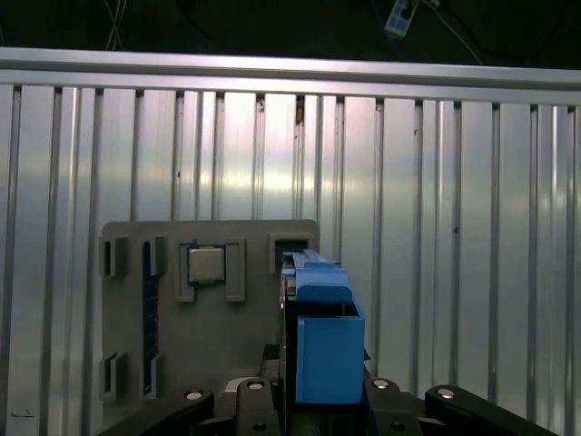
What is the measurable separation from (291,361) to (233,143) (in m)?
0.276

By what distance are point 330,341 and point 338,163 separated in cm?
27.0

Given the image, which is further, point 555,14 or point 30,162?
point 555,14

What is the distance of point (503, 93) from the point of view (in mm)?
364

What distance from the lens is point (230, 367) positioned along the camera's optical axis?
343 mm

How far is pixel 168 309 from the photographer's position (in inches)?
13.47

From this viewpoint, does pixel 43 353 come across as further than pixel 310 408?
Yes

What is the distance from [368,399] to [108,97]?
1.205ft

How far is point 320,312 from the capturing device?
4.74 inches

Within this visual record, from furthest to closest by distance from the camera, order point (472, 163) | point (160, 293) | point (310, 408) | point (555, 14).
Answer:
point (555, 14) > point (472, 163) > point (160, 293) > point (310, 408)

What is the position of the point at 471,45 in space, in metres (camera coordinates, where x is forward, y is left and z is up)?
(1.226, -0.630, 0.607)

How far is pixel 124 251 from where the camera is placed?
337mm

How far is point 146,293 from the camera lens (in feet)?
1.075

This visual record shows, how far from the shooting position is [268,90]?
0.360 metres

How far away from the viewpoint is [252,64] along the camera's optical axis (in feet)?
1.178

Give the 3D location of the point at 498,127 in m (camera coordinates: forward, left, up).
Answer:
(0.367, -0.216, 0.097)

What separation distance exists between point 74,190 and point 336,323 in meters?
0.335

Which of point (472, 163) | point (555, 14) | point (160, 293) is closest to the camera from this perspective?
point (160, 293)

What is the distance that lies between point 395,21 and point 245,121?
1.106 metres

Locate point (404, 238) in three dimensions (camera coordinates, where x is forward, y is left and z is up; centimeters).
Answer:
(36.0, -11.6, -1.6)

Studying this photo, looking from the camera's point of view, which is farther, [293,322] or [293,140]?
[293,140]

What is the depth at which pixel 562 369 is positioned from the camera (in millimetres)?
359

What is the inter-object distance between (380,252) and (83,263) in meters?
0.292
